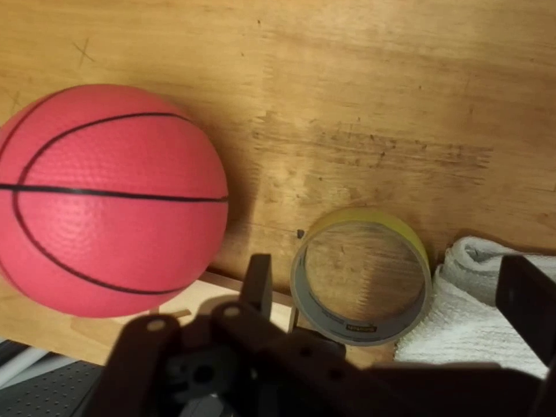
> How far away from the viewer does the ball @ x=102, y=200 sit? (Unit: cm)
Close to 17.6 cm.
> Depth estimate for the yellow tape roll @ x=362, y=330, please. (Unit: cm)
26.2 cm from the camera.
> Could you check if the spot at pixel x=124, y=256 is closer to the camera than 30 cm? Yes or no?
yes
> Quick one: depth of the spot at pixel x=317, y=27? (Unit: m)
It's 0.226 m away.
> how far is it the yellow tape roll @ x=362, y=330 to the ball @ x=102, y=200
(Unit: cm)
17.1 cm or so.
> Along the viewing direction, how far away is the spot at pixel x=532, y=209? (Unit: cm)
Maybe 22.0 cm.
